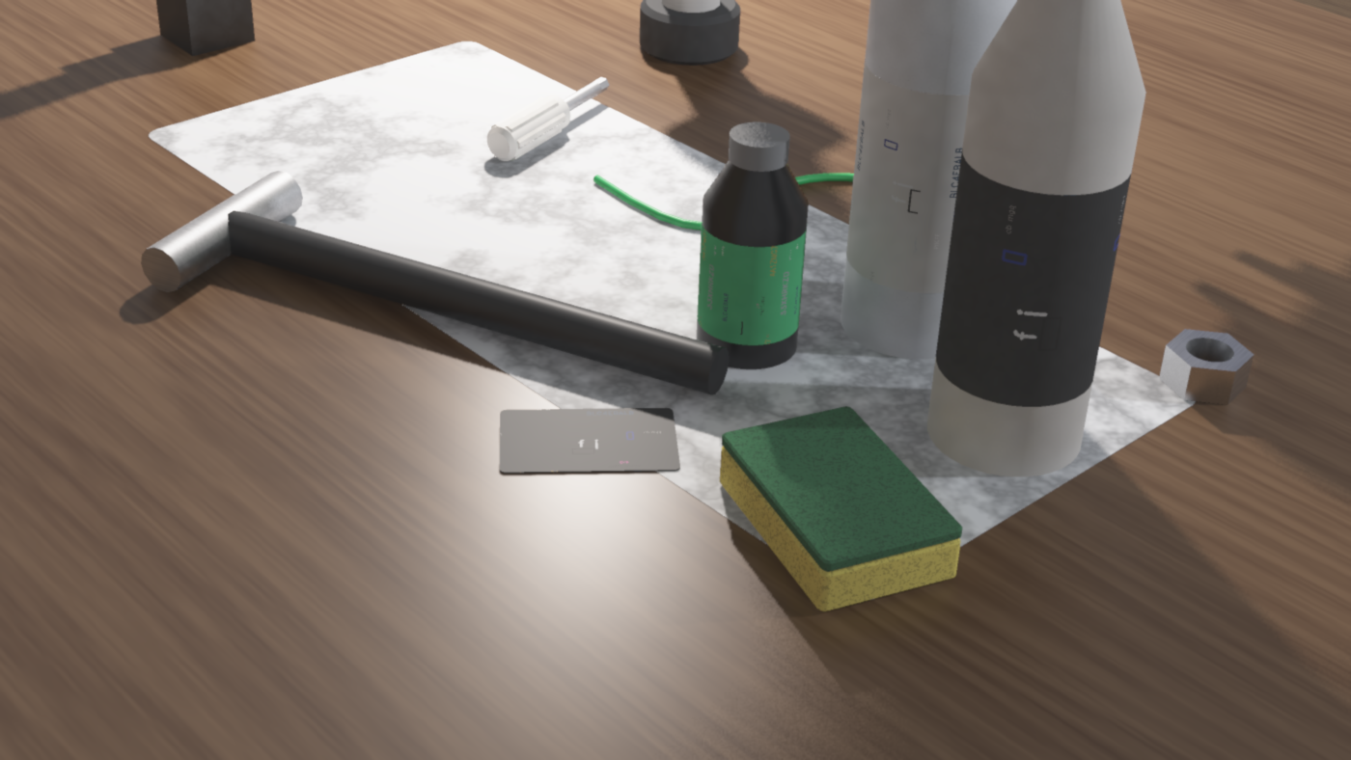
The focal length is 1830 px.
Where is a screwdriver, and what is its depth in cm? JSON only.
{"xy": [537, 122], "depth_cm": 115.5}
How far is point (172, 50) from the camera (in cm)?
128.4
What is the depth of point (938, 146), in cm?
89.7
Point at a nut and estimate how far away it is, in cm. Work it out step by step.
Pixel: (1206, 366)
Edge pixels: (1164, 358), (1248, 375)
Span in the image = sqrt((1248 - 1164)^2 + (375 - 358)^2) = 86 px
Actual span: about 4.3 cm
Distance = focal length * actual span / span in the image = 1830 * 4.3 / 86 = 91.5 cm
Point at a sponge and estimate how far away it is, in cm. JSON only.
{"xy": [839, 507], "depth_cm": 80.0}
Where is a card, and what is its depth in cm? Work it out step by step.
Pixel: (588, 440)
Edge pixels: (500, 441), (675, 439)
Span in the image = sqrt((675 - 500)^2 + (441 - 439)^2) = 175 px
Actual span: about 8.5 cm
Distance = focal length * actual span / span in the image = 1830 * 8.5 / 175 = 88.9 cm
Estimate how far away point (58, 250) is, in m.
1.03
